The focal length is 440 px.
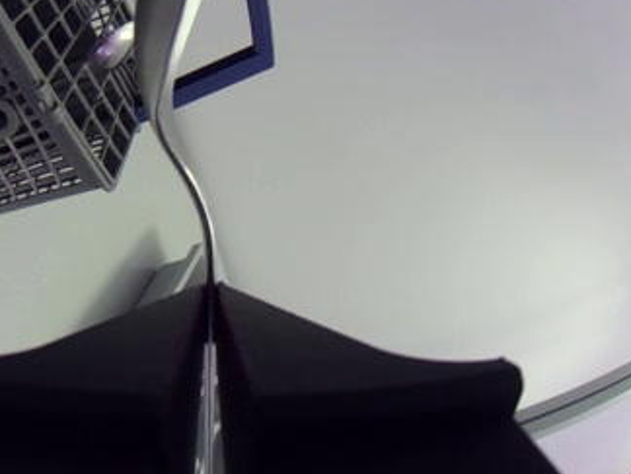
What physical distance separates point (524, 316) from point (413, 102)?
573 millimetres

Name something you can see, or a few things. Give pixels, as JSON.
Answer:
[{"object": "handle", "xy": [176, 104]}]

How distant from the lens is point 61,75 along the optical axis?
15.9 cm

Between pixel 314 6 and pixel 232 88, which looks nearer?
pixel 314 6

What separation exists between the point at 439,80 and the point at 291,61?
255 mm

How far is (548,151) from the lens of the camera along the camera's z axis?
2.535 ft

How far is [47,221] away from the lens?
30.5 cm

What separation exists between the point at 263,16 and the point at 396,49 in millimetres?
536

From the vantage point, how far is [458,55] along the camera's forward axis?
685 millimetres

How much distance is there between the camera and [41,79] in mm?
140

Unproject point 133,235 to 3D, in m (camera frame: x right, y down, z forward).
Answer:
(-0.200, 0.001, 0.462)

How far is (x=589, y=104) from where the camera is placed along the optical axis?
737 millimetres

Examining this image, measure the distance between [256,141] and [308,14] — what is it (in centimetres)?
23.0

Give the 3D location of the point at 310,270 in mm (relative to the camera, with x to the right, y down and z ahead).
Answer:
(-8, 63, 847)

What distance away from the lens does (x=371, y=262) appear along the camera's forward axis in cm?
84.8

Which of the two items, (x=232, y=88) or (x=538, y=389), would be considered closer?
(x=232, y=88)

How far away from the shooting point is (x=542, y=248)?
0.868m

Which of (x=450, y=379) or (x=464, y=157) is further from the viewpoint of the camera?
(x=464, y=157)
